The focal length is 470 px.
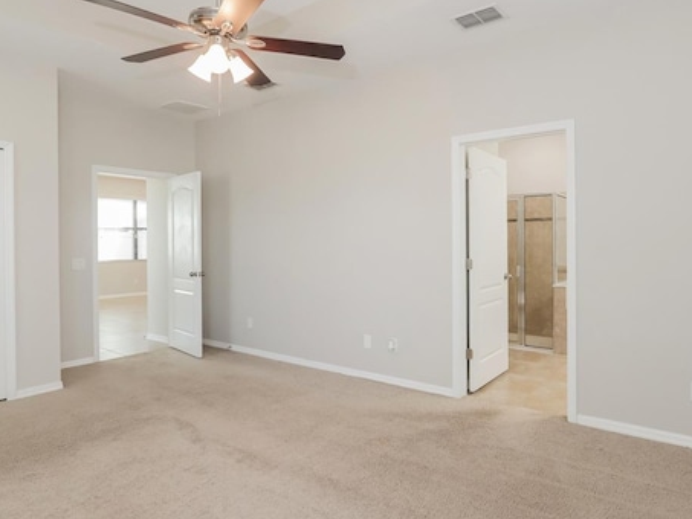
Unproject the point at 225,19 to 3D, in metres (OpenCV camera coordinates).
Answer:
(-0.61, -1.23, 2.47)

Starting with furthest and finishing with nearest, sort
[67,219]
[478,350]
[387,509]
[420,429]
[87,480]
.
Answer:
[67,219] > [478,350] > [420,429] > [87,480] > [387,509]

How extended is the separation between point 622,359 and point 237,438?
2664mm

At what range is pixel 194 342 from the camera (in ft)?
18.5

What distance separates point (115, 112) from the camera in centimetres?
559

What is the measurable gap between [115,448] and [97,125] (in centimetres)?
374

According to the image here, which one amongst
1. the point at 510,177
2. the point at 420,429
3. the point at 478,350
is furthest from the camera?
the point at 510,177

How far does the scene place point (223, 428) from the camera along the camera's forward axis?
343 cm

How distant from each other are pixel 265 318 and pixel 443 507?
360 centimetres

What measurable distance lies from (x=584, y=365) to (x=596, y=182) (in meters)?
1.30

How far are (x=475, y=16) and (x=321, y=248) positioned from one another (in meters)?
2.60

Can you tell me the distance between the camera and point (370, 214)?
14.7ft

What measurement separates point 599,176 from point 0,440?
443 centimetres

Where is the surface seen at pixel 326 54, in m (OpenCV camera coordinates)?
(-0.10, -1.17, 2.68)

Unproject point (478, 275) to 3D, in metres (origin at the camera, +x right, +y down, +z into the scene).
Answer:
(1.19, 0.14, 4.08)

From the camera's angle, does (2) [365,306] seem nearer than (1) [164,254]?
Yes

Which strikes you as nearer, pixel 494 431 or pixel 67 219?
pixel 494 431

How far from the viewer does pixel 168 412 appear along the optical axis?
12.4 ft

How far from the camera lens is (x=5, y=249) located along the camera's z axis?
4.20 m

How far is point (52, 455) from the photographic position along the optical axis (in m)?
3.08

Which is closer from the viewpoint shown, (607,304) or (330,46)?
(330,46)

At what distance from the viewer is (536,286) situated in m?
5.85

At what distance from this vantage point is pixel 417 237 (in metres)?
4.14
